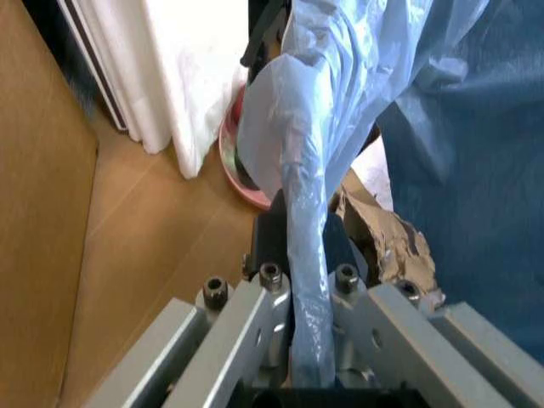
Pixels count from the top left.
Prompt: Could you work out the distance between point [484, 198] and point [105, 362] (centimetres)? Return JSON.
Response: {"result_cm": 45}

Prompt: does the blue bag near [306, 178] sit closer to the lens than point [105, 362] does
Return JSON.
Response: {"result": true}

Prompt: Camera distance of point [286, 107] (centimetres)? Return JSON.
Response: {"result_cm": 11}

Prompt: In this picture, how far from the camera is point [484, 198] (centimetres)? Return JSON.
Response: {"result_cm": 19}

